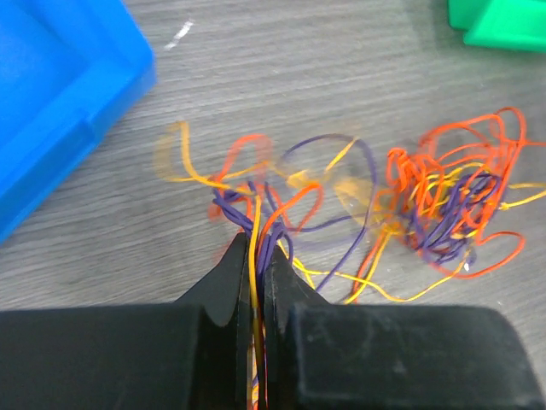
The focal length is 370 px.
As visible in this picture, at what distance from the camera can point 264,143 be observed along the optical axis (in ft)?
0.742

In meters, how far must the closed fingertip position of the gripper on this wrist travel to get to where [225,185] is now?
0.077

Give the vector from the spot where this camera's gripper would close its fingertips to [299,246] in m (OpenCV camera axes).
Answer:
(0.021, 0.007, 0.076)

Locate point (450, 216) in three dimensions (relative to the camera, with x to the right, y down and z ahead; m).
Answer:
(0.112, 0.007, 0.233)

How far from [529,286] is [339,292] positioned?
0.152m

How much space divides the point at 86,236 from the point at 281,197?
0.367ft

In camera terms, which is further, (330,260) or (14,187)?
(330,260)

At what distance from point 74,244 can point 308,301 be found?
0.517 feet

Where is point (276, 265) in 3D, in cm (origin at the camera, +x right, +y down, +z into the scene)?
(0.1, 1.8, 11.1)

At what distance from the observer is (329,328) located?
0.035m

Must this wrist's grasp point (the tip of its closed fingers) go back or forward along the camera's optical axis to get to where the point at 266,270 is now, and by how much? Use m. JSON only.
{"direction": "back", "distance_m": 0.044}

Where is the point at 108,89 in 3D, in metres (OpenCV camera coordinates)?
(-0.068, -0.048, 0.152)

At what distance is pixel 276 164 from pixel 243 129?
0.096 feet

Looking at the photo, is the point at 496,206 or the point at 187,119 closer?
the point at 187,119

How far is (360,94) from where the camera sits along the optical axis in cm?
24.6

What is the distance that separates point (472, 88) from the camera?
0.271 m

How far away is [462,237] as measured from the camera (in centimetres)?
24.4

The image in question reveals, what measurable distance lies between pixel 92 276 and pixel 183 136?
0.301 feet

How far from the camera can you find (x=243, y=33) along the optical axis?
0.228 metres

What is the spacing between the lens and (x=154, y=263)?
0.204m

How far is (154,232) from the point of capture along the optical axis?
8.07 inches

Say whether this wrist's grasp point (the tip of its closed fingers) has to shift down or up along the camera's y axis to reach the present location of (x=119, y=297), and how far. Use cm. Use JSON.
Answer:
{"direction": "down", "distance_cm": 3.1}

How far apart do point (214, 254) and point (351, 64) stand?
6.04 inches

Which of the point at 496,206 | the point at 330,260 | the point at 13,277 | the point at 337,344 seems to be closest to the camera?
the point at 337,344

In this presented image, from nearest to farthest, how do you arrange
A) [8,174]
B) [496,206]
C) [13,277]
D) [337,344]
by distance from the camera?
[337,344] < [8,174] < [13,277] < [496,206]

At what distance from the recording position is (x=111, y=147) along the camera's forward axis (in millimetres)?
203

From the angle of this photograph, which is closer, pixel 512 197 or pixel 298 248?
pixel 298 248
